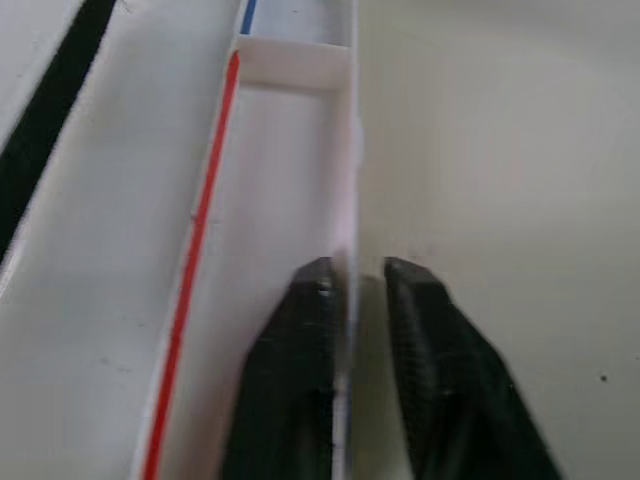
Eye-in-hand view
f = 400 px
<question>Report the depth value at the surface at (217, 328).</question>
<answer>About 93 millimeters.</answer>
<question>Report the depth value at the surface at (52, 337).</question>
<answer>About 87 millimeters.</answer>
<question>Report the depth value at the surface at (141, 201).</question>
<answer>About 104 millimeters.</answer>
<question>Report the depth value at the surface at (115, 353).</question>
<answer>About 87 millimeters.</answer>
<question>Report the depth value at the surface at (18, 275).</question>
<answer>About 91 millimeters.</answer>
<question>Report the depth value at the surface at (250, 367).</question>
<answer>About 66 millimeters.</answer>
